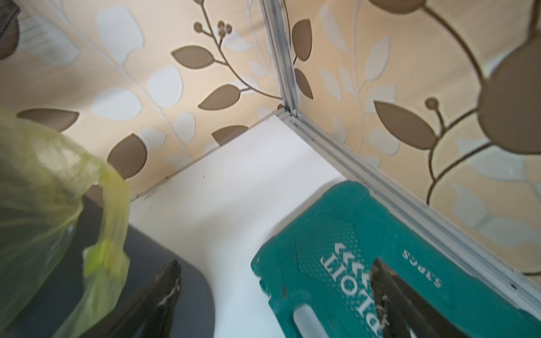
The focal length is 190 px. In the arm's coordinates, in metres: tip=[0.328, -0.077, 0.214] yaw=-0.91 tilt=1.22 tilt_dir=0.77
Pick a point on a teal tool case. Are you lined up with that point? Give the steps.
Teal tool case: pixel (336, 234)
Going straight down, the gripper lands at: (316, 315)
Gap right in the picture ~ 0.038 m
Gap up in the picture ~ 0.081 m
Picture right, in the arm's axes = (cos(yaw), sin(yaw)) = (cos(-0.91), sin(-0.91)) = (0.614, -0.790)
Picture up, in the arm's axes = (-sin(yaw), cos(yaw)) = (0.790, 0.614)
Move = gap right * picture right + gap up * picture up = 0.038 * (0.614, -0.790) + 0.081 * (0.790, 0.614) = (0.087, 0.020) m
New position = tip + move = (0.328, -0.077) + (0.087, 0.020) = (0.415, -0.057) m
Length of the move = sqrt(0.087**2 + 0.020**2) = 0.089 m
Lined up (within 0.02 m)? 0.089 >= 0.02, so no
